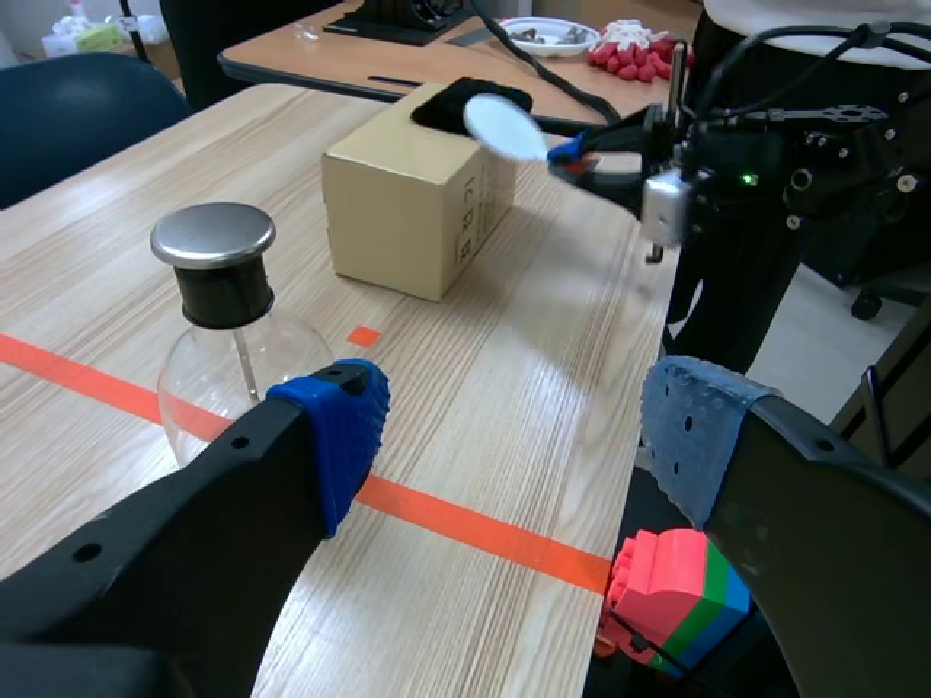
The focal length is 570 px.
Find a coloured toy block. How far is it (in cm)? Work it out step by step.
Position in the image: (671, 596)
Edges: (608, 581), (743, 620)
Apparent span = sqrt((743 - 608)**2 + (620 - 581)**2) = 141 px
Physical span ~ 6.3 cm
Distance = focal length * physical span / apparent span = 570 * 6.3 / 141 = 25.5 cm
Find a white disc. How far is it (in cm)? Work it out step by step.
Position in the image: (504, 124)
Edges: (466, 103), (546, 156)
Apparent span = sqrt((546 - 466)**2 + (156 - 103)**2) = 96 px
Physical span ~ 7.2 cm
Distance = focal length * physical span / apparent span = 570 * 7.2 / 96 = 42.8 cm
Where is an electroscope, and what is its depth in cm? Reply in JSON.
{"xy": [220, 313], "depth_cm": 24.8}
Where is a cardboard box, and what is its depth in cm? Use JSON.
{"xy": [415, 195], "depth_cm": 40.2}
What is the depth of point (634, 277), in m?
0.493
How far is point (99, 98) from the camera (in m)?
0.626
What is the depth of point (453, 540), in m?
0.310
